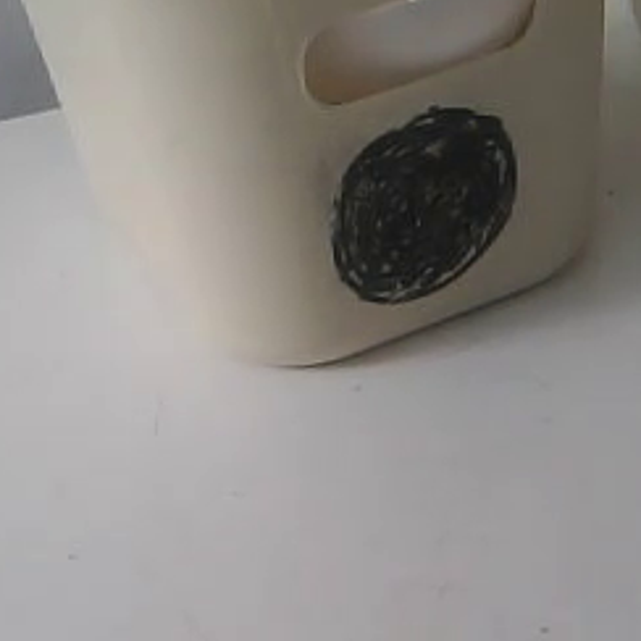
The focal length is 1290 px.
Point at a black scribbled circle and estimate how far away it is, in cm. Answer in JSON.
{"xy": [424, 200], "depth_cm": 43.0}
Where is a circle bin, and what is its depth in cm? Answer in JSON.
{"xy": [319, 227], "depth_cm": 42.2}
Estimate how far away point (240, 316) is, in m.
0.453
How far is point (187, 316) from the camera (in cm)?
47.9
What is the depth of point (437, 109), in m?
0.409
